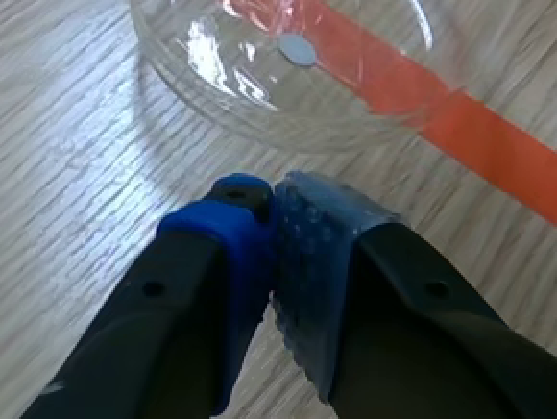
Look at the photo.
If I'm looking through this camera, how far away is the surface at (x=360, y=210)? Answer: It's 13 centimeters away.
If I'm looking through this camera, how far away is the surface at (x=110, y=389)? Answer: It's 9 centimeters away.
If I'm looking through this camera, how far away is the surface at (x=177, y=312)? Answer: It's 10 centimeters away.
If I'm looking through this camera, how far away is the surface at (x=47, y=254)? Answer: It's 17 centimeters away.
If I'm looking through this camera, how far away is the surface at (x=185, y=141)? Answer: It's 19 centimeters away.
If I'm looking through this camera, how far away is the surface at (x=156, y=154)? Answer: It's 19 centimeters away.
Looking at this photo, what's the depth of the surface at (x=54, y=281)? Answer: Roughly 17 centimeters.
